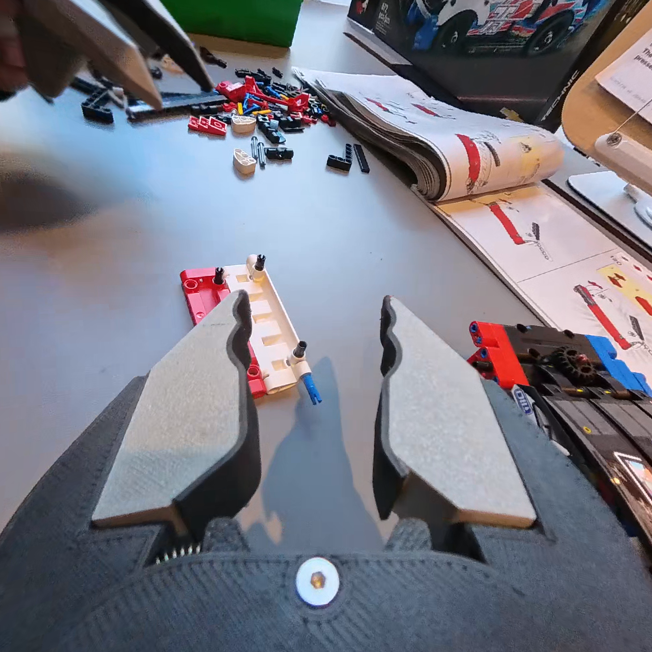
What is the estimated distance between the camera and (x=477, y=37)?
0.53m

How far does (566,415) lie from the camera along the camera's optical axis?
148 mm

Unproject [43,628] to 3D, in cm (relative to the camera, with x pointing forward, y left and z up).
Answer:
(4.6, 3.8, -4.1)

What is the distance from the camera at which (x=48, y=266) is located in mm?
198

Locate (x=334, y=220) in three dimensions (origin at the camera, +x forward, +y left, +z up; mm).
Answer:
(297, -7, 85)

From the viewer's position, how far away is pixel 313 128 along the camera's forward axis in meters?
0.39

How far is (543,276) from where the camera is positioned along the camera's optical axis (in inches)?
12.64

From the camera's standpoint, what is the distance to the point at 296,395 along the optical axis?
19.1cm

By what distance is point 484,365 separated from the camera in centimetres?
18.3

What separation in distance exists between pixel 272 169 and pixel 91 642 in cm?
32.7

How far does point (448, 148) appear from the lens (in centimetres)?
32.9

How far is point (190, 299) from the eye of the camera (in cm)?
20.2

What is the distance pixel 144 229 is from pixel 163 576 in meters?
0.23

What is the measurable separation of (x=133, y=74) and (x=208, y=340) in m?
0.16

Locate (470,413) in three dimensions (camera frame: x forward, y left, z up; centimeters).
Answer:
(8.3, -3.3, -2.0)

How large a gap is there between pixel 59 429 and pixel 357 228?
0.781ft

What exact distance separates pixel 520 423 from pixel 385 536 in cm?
10.9

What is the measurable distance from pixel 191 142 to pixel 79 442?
306 mm
